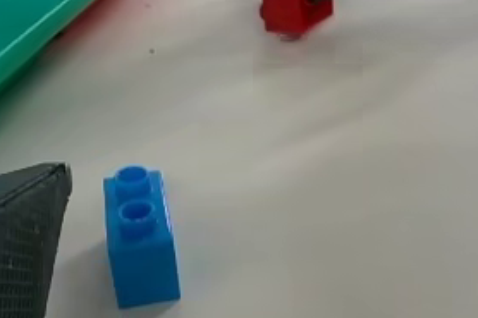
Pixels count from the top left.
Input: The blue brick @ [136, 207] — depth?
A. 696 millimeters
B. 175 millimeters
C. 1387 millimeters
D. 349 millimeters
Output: B
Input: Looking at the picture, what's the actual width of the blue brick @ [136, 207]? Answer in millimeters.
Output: 16 millimeters
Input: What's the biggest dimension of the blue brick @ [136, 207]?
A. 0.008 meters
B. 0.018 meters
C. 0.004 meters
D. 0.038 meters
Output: D
